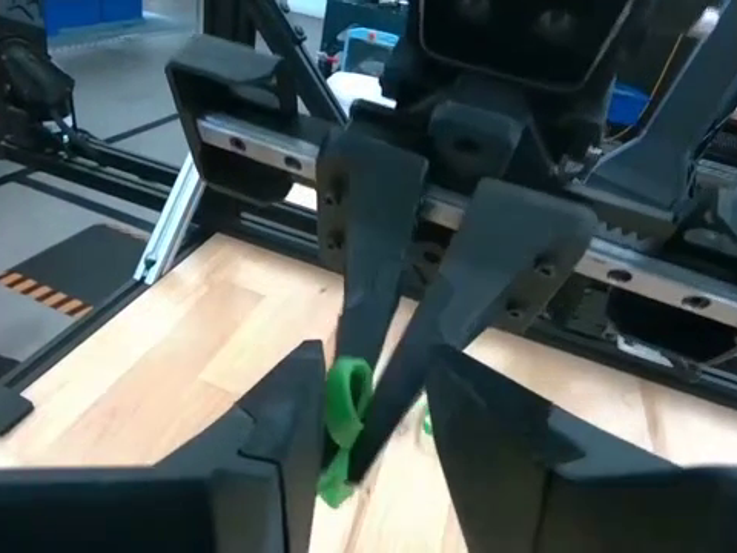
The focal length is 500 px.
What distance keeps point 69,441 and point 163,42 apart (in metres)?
4.377

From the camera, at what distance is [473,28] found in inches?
4.96

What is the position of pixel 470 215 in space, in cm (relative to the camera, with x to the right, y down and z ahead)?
(2.5, -1.5, 12.5)

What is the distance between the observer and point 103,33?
3.417m

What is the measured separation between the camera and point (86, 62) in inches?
128.03

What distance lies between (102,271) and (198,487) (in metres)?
1.829

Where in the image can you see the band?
(341, 403)

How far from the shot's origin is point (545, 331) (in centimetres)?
46.0

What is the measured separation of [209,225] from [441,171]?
15.66 inches

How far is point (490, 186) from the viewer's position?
12.3 centimetres

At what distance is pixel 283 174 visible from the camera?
0.604ft

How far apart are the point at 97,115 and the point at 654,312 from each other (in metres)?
2.985

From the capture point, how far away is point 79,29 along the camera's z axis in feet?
10.457

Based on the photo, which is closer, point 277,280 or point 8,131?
point 277,280

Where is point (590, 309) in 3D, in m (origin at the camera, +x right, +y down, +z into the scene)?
(0.191, 0.029, 0.447)

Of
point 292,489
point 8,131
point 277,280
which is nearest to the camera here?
point 292,489

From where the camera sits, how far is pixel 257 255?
486 mm

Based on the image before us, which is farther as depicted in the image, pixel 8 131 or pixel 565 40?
pixel 8 131
